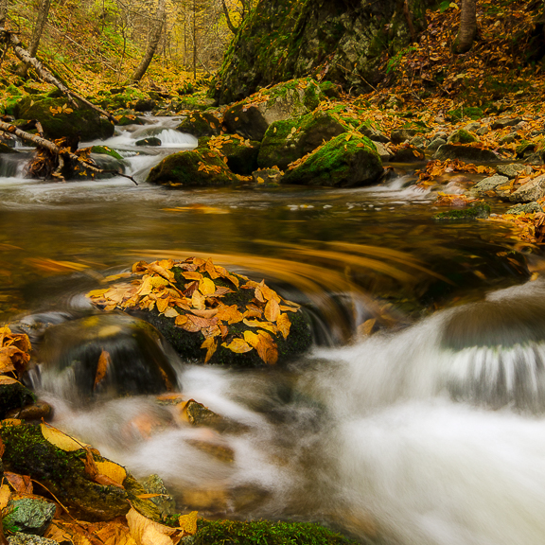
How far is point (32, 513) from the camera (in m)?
1.736
